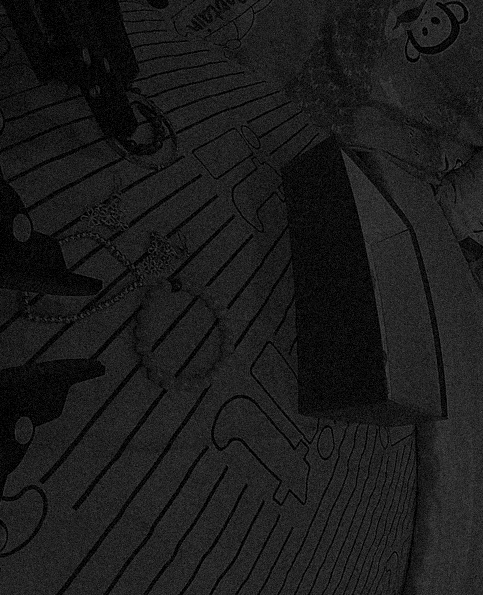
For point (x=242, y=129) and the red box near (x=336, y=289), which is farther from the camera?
point (x=242, y=129)
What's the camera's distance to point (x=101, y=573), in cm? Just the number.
11.3
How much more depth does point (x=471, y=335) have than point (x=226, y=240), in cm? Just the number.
48.3
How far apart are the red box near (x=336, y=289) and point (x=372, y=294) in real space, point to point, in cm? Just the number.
3.0
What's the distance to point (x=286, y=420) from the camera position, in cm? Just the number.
22.3
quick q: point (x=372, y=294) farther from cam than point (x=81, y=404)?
Yes
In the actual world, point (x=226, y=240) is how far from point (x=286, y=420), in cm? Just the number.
12.4
